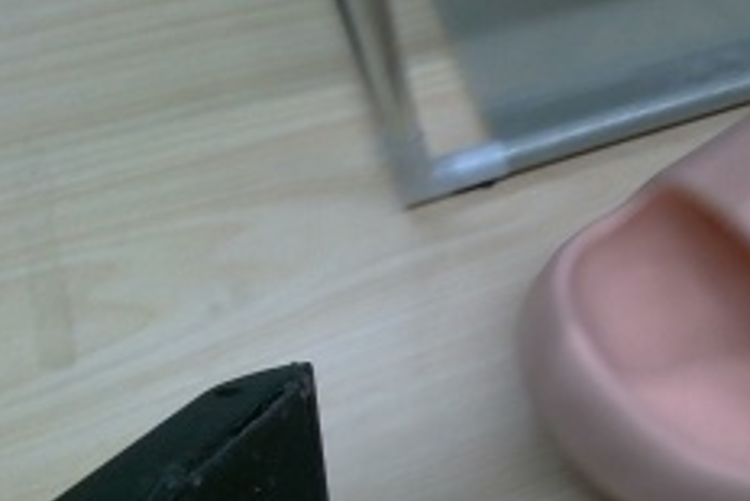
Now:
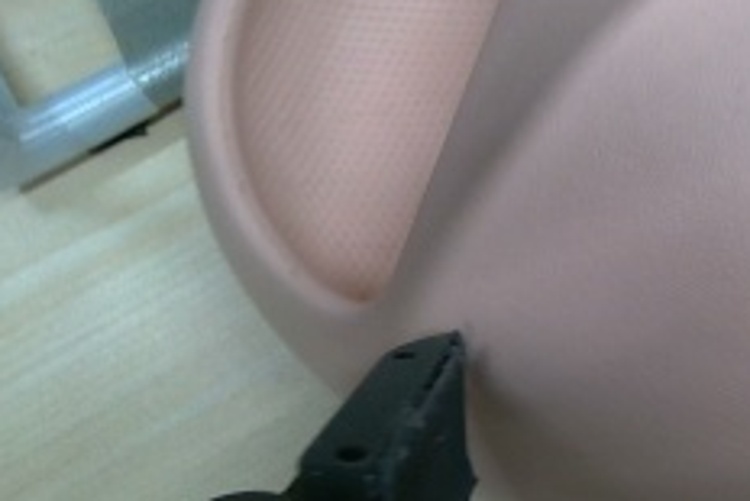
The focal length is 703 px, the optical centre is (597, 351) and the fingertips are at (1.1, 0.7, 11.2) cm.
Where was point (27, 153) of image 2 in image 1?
[429, 183]
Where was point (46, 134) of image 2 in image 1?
[445, 173]
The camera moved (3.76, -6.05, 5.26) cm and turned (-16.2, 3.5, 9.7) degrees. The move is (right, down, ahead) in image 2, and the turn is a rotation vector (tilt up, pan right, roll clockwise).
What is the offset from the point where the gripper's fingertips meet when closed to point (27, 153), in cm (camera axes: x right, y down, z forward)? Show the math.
In image 1: (429, 183)
Lens distortion: small
Without the rotation = (429, 183) rotated by (16.2, -3.5, -9.7) degrees = (313, -13)
Shift in x = 313 - 27 = 286 px
Pixels from centre = 313 - 597 = -284 px
Depth = (focal length × move right - pixels from centre × move ahead) / shift = (703 × 3.76 - (-284) × 5.26) / 286 = (2643.28 - (-1493.84)) / 286 = 4137.12 / 286 = 14.5 cm
Right of the camera = (x - centre x) × depth / focal length = (27 - 597) × 14.5 / 703 = -11.8 cm
Down from the camera = (y - centre y) × depth / focal length = (153 - 351) × 14.5 / 703 = -4.1 cm
From the fingertips = (right, down, depth) - fingertips = (-11.8, -4.1, 14.5) - (1.1, 0.7, 11.2) = (-12.9, -4.8, 3.3) cm
Between the fingers? no
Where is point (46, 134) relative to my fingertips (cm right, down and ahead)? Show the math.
In image 1: (445, 173)
Lens distortion: small
Without the rotation = (445, 173) rotated by (16.2, -3.5, -9.7) degrees = (328, -28)
Shift in x = 328 - 46 = 282 px
Pixels from centre = 328 - 597 = -269 px
Depth = (focal length × move right - pixels from centre × move ahead) / shift = (703 × 3.76 - (-269) × 5.26) / 282 = (2643.28 - (-1414.94)) / 282 = 4058.22 / 282 = 14.4 cm
Right of the camera = (x - centre x) × depth / focal length = (46 - 597) × 14.4 / 703 = -11.3 cm
Down from the camera = (y - centre y) × depth / focal length = (134 - 351) × 14.4 / 703 = -4.4 cm
From the fingertips = (right, down, depth) - fingertips = (-11.3, -4.4, 14.4) - (1.1, 0.7, 11.2) = (-12.4, -5.1, 3.2) cm
Between the fingers? no
